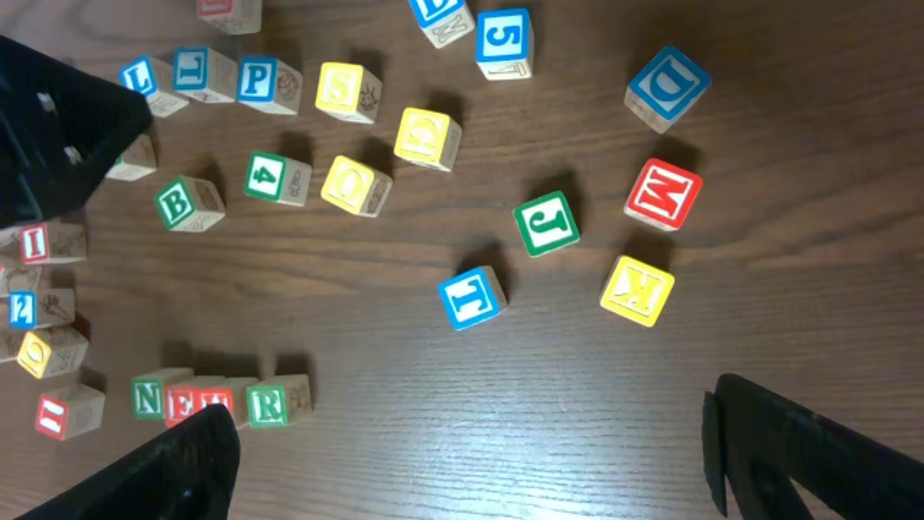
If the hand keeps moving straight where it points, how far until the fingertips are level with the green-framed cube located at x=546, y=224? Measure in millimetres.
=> ~176 millimetres
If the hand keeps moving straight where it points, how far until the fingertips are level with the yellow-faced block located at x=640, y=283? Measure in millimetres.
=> ~151 millimetres
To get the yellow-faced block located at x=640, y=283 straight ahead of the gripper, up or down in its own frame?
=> Down
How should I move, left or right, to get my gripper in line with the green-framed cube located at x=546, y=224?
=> Right
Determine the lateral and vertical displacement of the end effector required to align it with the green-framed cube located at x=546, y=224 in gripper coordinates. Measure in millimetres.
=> 49 millimetres right and 21 millimetres down
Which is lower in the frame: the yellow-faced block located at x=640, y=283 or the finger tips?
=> The finger tips
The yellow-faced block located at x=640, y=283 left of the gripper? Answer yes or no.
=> No
